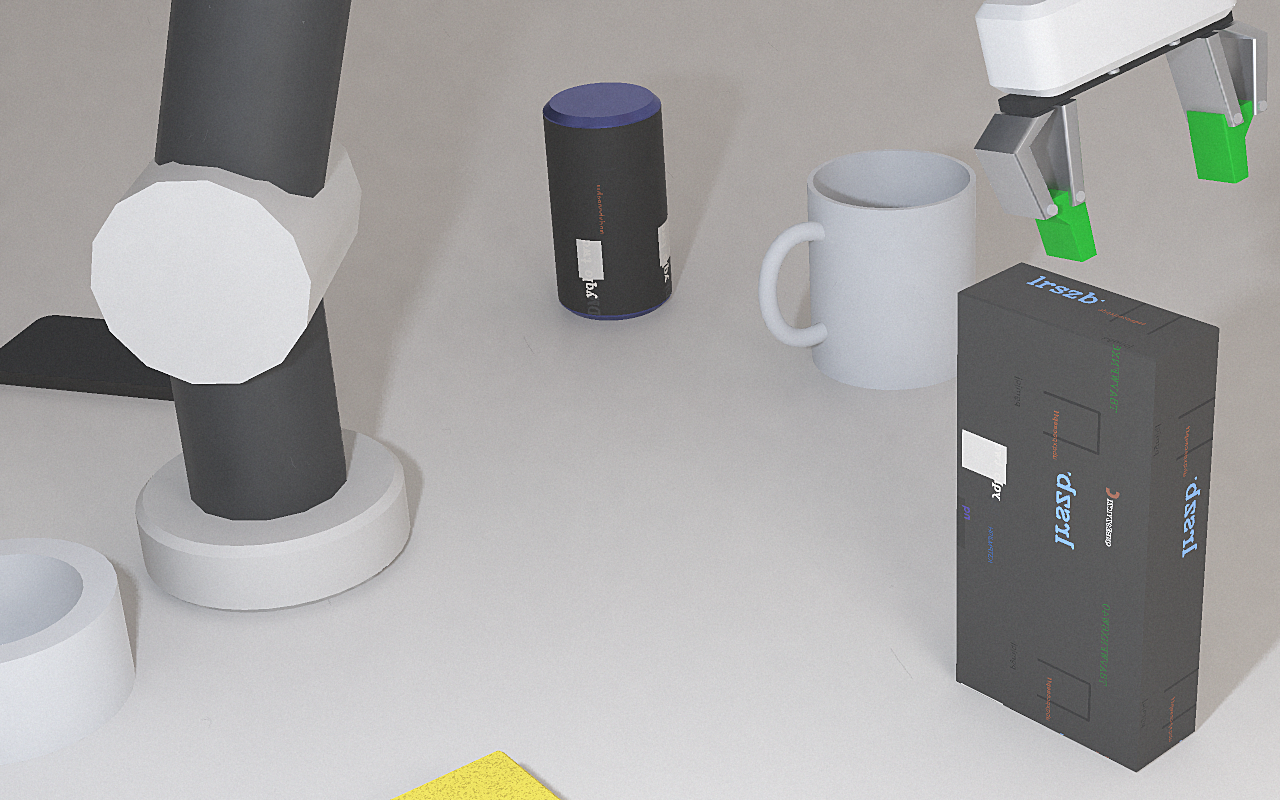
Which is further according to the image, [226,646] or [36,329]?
[36,329]

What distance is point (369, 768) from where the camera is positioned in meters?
0.91

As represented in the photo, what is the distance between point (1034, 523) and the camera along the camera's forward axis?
0.87 m

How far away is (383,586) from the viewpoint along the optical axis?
1.03 meters

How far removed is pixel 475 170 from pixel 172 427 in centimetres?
38.3

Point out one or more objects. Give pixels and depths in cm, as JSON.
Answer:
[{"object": "can", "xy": [608, 200], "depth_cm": 123.9}]

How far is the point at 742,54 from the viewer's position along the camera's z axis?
1691 mm

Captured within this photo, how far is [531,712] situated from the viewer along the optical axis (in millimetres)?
933

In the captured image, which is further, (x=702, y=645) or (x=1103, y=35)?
(x=702, y=645)

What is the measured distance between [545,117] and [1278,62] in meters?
0.63

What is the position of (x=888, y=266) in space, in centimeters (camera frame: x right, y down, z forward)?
(12.7, -6.8, 114.6)

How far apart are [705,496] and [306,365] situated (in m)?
0.21

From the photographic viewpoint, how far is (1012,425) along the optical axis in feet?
2.81

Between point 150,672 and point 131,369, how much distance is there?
300 millimetres

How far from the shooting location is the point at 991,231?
4.458 feet

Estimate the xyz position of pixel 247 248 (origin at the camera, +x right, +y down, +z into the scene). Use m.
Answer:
(-0.165, -0.064, 0.943)

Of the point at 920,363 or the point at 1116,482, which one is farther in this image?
the point at 920,363

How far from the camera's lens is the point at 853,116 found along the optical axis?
1.55 metres
